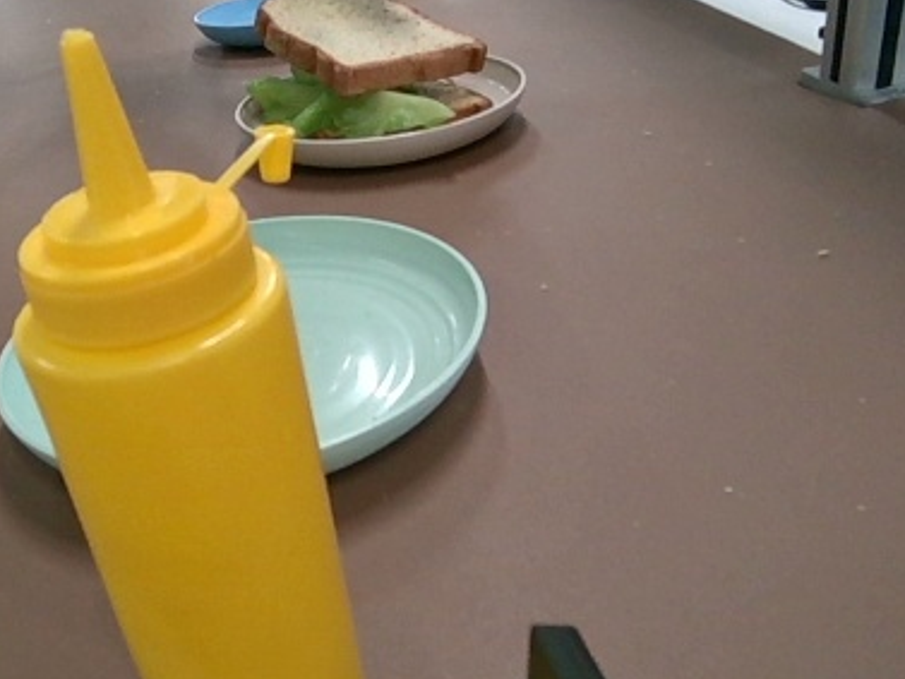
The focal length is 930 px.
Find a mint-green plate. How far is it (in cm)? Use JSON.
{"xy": [392, 305], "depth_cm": 40.3}
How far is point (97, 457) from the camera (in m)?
0.15
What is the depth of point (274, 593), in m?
0.17
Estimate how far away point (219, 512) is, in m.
0.16
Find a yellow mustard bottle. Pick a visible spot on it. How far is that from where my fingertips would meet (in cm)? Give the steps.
Where the fingertips would meet: pixel (264, 642), depth ≈ 16.4 cm
Yellow mustard bottle: pixel (157, 334), depth ≈ 14.3 cm
Ahead = object depth - fingertip depth = 14.3 - 16.4 = -2.1 cm
Right of the fingertips ≈ -1.5 cm
Down from the fingertips ≈ -5.5 cm
Straight-line distance = √(ahead² + right² + down²) = √((-2.1)² + (-1.5)² + (-5.5)²) = 6.1 cm
